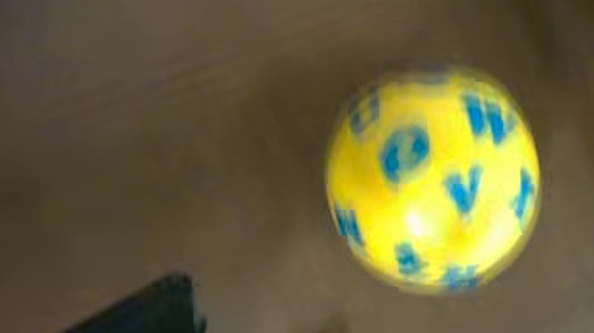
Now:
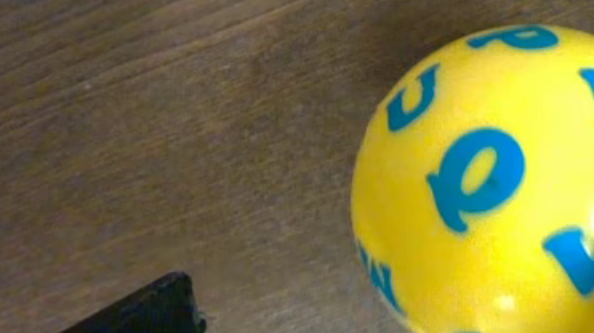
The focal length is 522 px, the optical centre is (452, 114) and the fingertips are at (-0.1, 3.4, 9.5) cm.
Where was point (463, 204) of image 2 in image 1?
[397, 166]
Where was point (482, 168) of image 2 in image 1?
[408, 147]
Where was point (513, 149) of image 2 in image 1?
[423, 135]
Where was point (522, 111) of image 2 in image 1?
[428, 116]
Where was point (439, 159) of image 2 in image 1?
[383, 144]
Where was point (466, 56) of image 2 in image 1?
[397, 90]
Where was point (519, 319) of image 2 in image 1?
[431, 229]
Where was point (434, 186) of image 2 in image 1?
[381, 158]
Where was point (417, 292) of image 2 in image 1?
[372, 223]
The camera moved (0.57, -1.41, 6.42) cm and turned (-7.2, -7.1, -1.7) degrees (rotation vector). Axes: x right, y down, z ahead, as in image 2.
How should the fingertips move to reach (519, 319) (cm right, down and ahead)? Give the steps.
Same point in image 1: (431, 229)
Lens distortion: small
With the camera's turn undone = (431, 229) rotated by (7.2, 7.1, 1.7) degrees = (493, 162)
Parallax in y = 162 − 319 = -157 px
Pixels from centre = 162 − 114 = 48 px
Depth = (focal length × move down − pixels from centre × move ahead) ÷ parallax = (522 × (-1.41) − 48 × 6.42) ÷ (-157) = (-736.02 − 308.16) ÷ (-157) = -1044.18 ÷ (-157) = 6.7 cm
Right of the camera = (x − centre x) × depth ÷ focal length = (519 − 452) × 6.7 ÷ 522 = 0.9 cm
Down from the camera = (y − centre y) × depth ÷ focal length = (319 − 114) × 6.7 ÷ 522 = 2.6 cm
From the fingertips = (right, down, depth) − fingertips = (0.9, 2.6, 6.7) − (-0.1, 3.4, 9.5) = (1.0, -0.8, -2.8) cm
Between the fingers? no
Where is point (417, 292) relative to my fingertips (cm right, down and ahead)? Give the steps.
Same point in image 1: (372, 223)
Lens distortion: small
With the camera's turn undone = (372, 223) rotated by (7.2, 7.1, 1.7) degrees = (436, 154)
Parallax in y = 154 − 292 = -138 px
Pixels from centre = 154 − 114 = 40 px
Depth = (focal length × move down − pixels from centre × move ahead) ÷ parallax = (522 × (-1.41) − 40 × 6.42) ÷ (-138) = (-736.02 − 256.8) ÷ (-138) = -992.82 ÷ (-138) = 7.2 cm
Right of the camera = (x − centre x) × depth ÷ focal length = (417 − 452) × 7.2 ÷ 522 = -0.5 cm
Down from the camera = (y − centre y) × depth ÷ focal length = (292 − 114) × 7.2 ÷ 522 = 2.5 cm
From the fingertips = (right, down, depth) − fingertips = (-0.5, 2.5, 7.2) − (-0.1, 3.4, 9.5) = (-0.4, -0.9, -2.3) cm
Between the fingers? no
